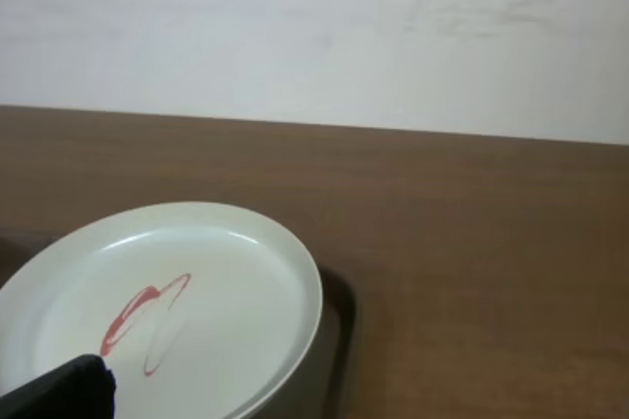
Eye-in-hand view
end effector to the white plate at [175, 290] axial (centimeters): 21.7
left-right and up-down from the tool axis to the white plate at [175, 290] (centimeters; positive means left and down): (12.6, 13.4)
